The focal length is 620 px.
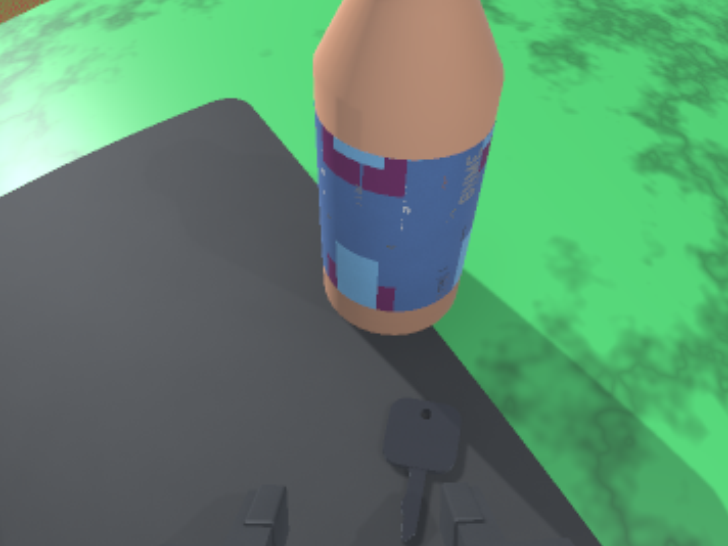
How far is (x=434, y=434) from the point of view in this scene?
0.645 feet

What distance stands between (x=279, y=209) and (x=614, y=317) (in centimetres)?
14.5

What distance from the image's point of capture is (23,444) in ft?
0.63

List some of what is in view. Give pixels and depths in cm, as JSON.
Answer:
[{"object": "bottle", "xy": [403, 115], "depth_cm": 14.7}]

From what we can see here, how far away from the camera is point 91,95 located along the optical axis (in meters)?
0.32

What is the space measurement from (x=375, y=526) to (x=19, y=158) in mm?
257

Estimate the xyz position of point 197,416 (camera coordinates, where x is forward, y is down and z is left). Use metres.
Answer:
(0.202, 0.048, 0.057)

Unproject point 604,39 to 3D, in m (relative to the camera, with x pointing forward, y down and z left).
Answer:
(0.367, -0.156, -0.155)

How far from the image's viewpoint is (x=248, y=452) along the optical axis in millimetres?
195

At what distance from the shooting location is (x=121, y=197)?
0.27 metres

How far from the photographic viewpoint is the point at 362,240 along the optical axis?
18.7cm

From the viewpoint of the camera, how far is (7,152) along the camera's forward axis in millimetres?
293

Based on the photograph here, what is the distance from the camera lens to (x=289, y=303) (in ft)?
0.76
